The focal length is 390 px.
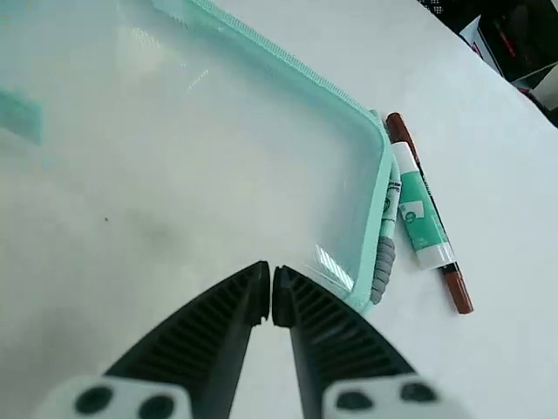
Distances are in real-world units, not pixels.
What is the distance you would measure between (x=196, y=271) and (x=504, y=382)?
216 mm

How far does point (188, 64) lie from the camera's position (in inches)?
8.89

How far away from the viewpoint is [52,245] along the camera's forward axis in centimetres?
15.7

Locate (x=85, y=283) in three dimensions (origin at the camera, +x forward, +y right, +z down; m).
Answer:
(0.158, -0.081, 0.029)

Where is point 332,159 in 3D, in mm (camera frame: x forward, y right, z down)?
(252, 29, -32)

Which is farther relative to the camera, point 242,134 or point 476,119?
point 476,119

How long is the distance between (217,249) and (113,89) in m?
0.096

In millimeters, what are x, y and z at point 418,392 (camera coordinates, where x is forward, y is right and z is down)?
(77, 25, 36)

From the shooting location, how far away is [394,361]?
3.50 inches

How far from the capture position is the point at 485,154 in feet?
1.145

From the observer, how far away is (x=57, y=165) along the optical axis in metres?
0.170

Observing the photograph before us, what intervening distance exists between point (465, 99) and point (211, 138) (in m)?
0.261

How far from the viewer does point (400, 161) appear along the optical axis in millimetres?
256

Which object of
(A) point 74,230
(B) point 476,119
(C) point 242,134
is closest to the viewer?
(A) point 74,230

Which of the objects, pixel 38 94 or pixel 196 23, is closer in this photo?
pixel 38 94

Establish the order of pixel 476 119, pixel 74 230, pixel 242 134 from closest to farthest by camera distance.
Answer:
pixel 74 230
pixel 242 134
pixel 476 119

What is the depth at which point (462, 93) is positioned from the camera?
365 mm

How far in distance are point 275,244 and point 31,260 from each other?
0.108m

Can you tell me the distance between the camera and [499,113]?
1.278 ft

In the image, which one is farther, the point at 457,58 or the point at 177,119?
the point at 457,58

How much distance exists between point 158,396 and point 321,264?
150 millimetres

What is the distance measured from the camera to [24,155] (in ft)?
0.543

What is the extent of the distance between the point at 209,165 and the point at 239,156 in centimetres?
1.9
